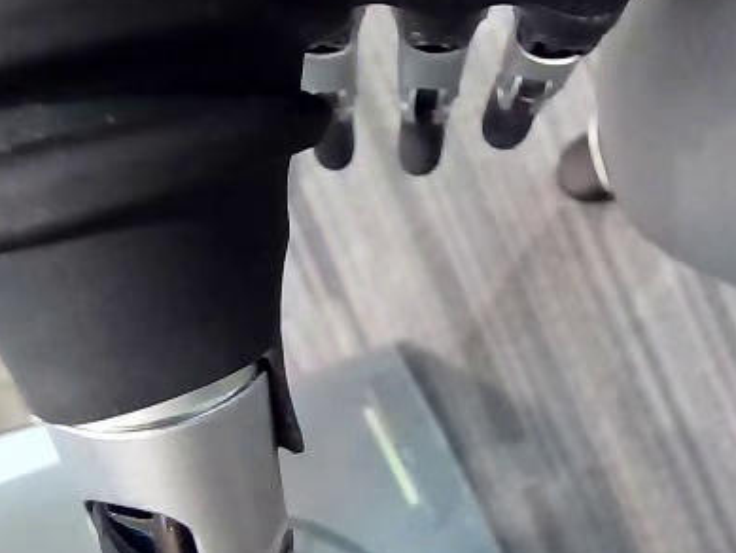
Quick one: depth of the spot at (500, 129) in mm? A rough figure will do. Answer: 173 mm.
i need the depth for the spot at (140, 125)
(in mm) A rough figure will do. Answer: 47 mm.
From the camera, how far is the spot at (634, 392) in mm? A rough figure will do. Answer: 522 mm.
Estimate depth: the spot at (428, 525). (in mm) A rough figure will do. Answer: 488 mm.
